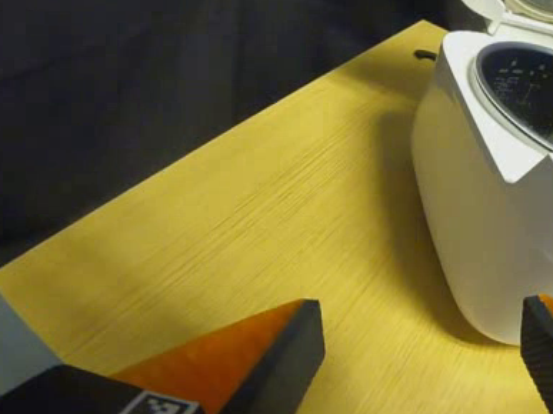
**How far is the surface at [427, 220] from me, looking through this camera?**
The camera is 38.2 centimeters from the surface at [427, 220].

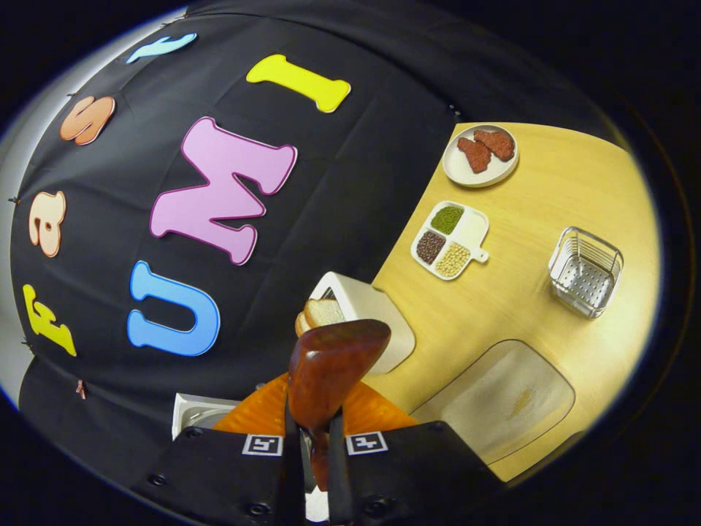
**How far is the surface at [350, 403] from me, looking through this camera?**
The camera is 9.4 centimeters from the surface at [350, 403].

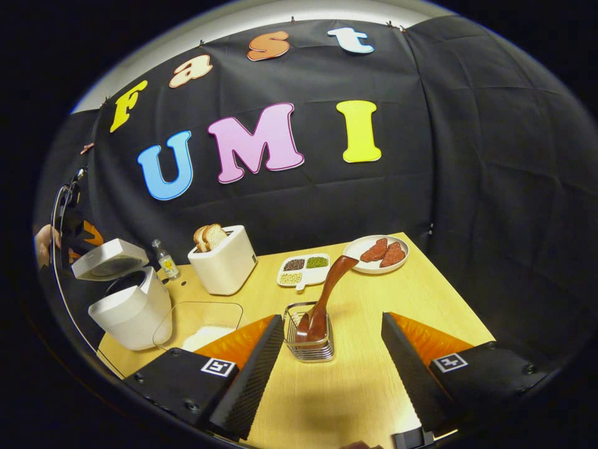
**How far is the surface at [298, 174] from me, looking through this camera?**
The camera is 74.9 centimeters from the surface at [298, 174].

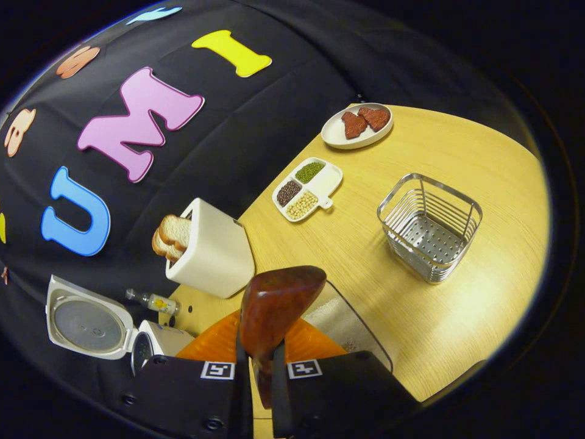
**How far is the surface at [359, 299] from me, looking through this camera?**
The camera is 24.3 centimeters from the surface at [359, 299].

